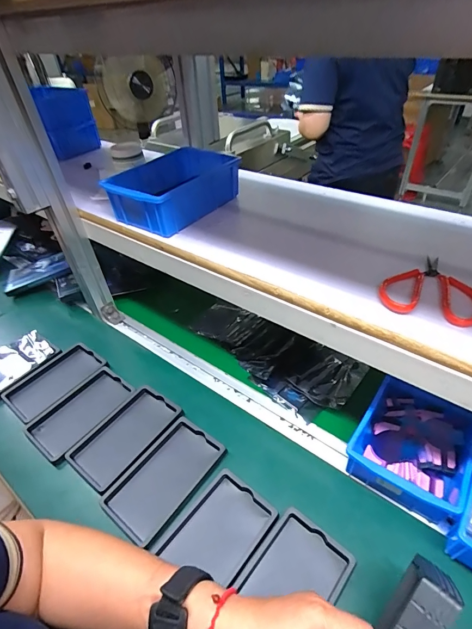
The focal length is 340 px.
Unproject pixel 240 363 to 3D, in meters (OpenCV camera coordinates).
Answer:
(0.008, 0.091, 0.615)

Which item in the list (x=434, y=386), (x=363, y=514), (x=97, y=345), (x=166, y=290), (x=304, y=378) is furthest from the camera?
(x=166, y=290)

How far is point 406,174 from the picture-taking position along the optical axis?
7.753ft

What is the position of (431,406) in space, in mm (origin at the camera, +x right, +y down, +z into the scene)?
(296, 140, 507)

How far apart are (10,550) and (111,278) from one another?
63.2 cm

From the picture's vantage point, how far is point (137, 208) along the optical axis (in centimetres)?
51.4

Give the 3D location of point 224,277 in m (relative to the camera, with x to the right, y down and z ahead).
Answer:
(-0.015, -0.047, 0.456)

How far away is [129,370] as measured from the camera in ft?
2.061

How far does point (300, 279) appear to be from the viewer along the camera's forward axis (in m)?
0.430

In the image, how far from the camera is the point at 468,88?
2119 millimetres

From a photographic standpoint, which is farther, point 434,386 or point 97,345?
point 97,345

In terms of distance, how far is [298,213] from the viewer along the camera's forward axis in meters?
0.626

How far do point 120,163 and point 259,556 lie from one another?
62.4 centimetres

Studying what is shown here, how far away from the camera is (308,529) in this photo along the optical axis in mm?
397

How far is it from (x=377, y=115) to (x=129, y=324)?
0.984 metres

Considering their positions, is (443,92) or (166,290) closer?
(166,290)

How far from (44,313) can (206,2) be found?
2.198 feet

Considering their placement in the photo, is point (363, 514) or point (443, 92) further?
point (443, 92)

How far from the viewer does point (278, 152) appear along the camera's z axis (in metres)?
1.438

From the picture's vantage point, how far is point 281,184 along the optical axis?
62.9 centimetres

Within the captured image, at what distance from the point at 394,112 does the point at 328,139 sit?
21.2 cm

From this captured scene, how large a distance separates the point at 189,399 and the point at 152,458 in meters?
0.115

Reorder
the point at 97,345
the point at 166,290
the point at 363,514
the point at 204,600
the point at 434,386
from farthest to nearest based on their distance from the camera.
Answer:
the point at 166,290 → the point at 97,345 → the point at 363,514 → the point at 434,386 → the point at 204,600
